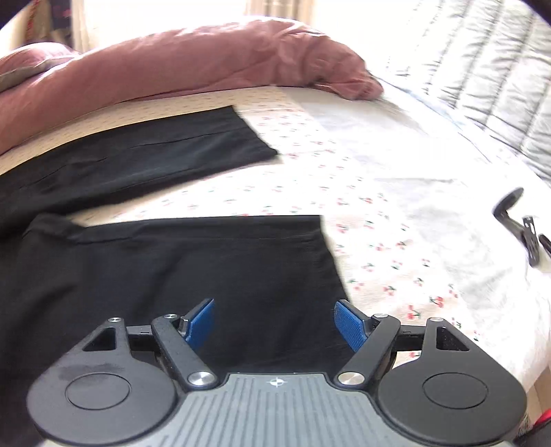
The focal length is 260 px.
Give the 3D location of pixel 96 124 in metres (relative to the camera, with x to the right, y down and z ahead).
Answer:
(-0.414, -0.265, 0.428)

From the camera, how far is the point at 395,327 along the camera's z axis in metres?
0.080

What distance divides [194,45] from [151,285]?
62.8cm

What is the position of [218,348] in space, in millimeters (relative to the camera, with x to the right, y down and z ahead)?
(-41, 74, 161)

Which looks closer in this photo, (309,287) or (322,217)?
(309,287)

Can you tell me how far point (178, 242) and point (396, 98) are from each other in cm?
85.9

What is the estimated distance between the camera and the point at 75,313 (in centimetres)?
15.7

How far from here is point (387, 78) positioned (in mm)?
852

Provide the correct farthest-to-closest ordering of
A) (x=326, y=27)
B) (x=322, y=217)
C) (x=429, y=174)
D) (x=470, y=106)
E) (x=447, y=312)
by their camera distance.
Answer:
(x=326, y=27)
(x=470, y=106)
(x=429, y=174)
(x=322, y=217)
(x=447, y=312)

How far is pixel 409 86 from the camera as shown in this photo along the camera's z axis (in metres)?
0.755

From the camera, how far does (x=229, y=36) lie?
1.684 feet

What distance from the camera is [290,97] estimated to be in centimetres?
56.1

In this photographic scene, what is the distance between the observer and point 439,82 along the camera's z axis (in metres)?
0.637

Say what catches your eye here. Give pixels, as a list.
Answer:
- grey quilt [482,75]

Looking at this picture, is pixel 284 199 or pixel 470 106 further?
pixel 470 106

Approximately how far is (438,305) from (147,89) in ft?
2.380

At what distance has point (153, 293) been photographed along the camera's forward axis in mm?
182

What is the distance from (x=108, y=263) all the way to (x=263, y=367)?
0.161 meters
